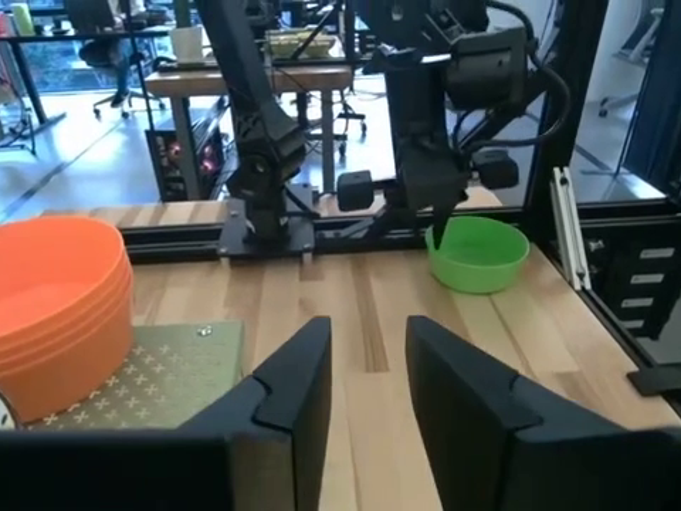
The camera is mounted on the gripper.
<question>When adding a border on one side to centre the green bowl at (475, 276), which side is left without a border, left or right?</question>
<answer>Left</answer>
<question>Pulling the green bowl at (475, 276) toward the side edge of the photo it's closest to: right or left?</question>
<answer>Right</answer>
